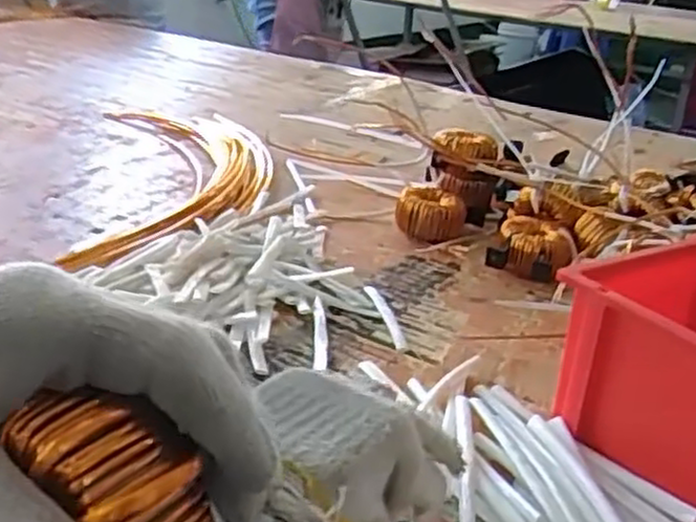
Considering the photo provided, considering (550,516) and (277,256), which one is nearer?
(550,516)

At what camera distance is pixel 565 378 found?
517 millimetres

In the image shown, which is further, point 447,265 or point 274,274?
point 447,265

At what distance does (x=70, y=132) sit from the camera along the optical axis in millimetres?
1136

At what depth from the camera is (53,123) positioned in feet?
3.81

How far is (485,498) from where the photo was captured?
0.46 m

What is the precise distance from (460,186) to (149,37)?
3.941 feet

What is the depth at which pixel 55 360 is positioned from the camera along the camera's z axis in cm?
23.2

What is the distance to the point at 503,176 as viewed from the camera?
2.707ft

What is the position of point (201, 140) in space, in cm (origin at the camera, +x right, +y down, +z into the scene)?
(-20.4, -16.7, 109.5)

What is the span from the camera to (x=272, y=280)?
0.69 meters

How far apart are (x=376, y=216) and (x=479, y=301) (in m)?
0.21

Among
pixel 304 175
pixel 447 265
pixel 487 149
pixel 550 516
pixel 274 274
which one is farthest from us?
pixel 304 175

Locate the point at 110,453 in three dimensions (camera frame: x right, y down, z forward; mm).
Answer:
(-70, 57, 230)

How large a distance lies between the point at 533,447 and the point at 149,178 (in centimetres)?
63.5

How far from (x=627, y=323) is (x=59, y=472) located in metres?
0.35

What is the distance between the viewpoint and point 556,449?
1.633ft

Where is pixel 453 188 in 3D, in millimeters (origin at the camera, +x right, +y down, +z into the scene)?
(125, -87, 923)

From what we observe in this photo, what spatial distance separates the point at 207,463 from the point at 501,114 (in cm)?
128.9

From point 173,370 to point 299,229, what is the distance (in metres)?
0.56

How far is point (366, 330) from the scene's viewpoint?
0.66m

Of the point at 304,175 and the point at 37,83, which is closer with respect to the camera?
the point at 304,175

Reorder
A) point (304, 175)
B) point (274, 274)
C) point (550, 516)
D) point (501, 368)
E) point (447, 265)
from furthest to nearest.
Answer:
1. point (304, 175)
2. point (447, 265)
3. point (274, 274)
4. point (501, 368)
5. point (550, 516)
